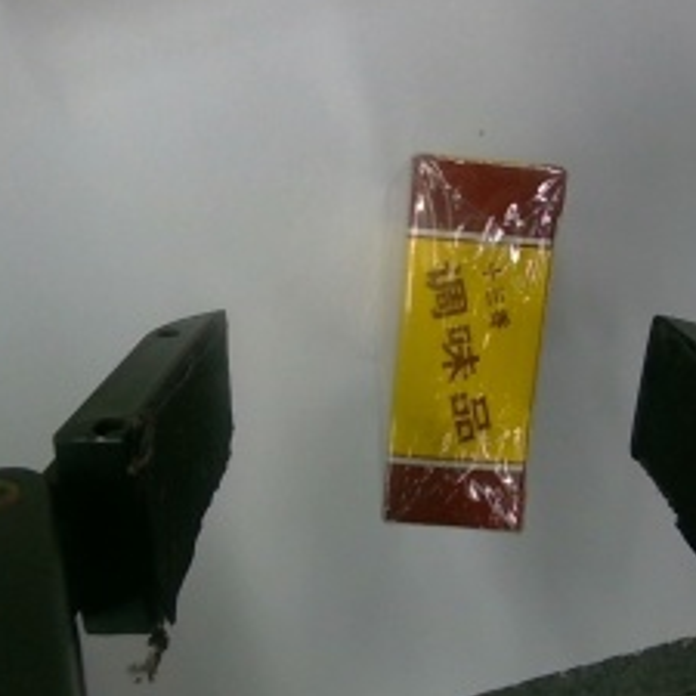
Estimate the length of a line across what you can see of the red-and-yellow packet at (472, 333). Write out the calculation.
Physical size ≈ 5.8 cm
Edges: (454, 523), (490, 163)
Size in pixels = √((490 - 454)² + (523 - 163)²) = 362 px
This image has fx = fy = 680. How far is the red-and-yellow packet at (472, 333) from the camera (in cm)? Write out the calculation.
Depth = focal length × physical size / size in pixels = 680 × 5.8 / 362 = 10.9 cm
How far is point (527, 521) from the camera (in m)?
0.245
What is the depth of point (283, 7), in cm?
20.9
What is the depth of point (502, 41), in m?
0.212
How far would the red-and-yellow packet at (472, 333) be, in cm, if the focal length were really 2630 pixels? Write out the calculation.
Depth = focal length × physical size / size in pixels = 2630 × 5.8 / 362 = 42.1 cm
